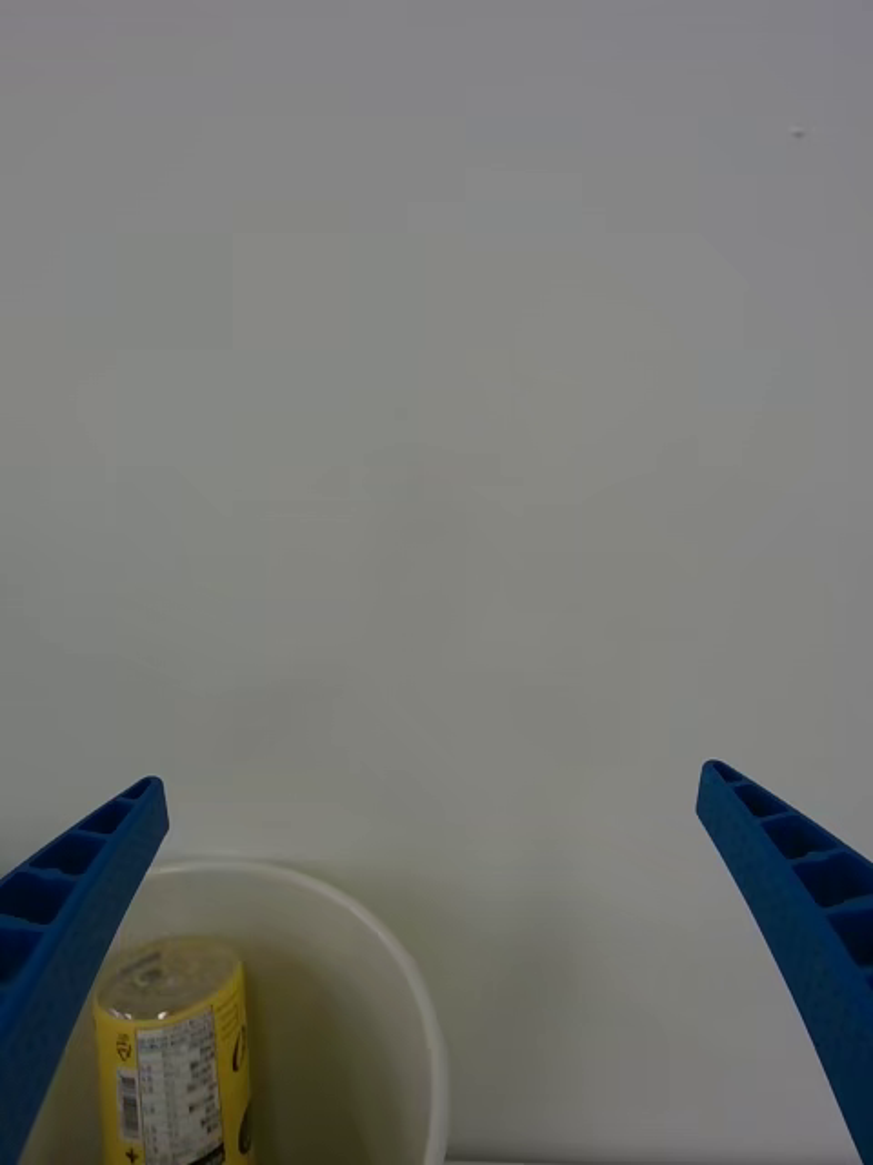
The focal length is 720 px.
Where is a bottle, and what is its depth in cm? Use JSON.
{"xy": [171, 1065], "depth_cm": 30.0}
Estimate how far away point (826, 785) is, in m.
0.332
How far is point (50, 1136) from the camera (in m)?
0.328
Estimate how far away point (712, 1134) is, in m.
0.437
